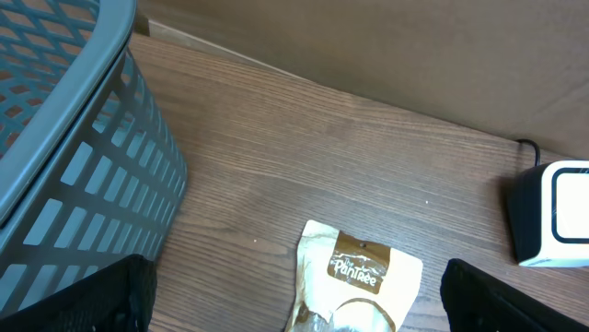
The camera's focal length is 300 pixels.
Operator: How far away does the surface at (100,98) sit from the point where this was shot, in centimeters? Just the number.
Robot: 16.0
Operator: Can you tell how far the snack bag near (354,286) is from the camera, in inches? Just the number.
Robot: 13.9
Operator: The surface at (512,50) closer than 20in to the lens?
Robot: yes
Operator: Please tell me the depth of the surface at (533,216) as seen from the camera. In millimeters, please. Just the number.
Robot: 348
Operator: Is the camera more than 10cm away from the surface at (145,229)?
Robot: yes
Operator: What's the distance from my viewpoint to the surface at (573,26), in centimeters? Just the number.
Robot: 28.3
